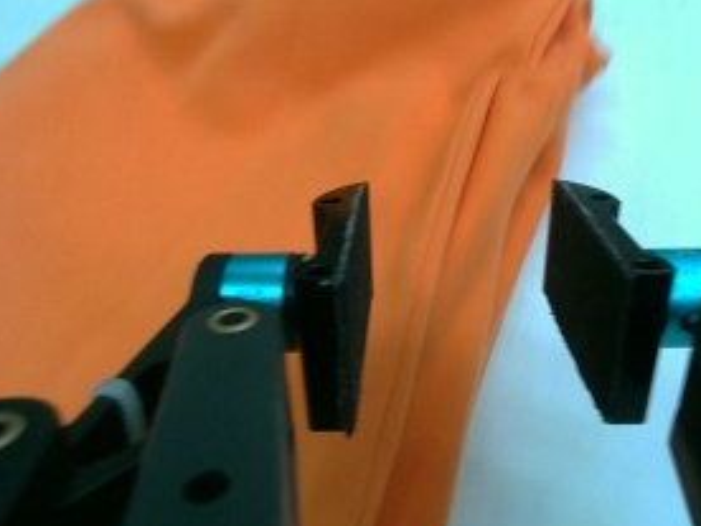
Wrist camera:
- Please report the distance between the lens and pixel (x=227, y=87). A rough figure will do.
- approx. 21 centimeters
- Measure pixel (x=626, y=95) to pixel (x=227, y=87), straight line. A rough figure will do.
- approx. 16 centimeters
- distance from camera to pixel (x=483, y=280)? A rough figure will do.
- approx. 15 centimeters
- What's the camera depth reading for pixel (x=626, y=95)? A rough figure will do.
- approx. 22 centimeters
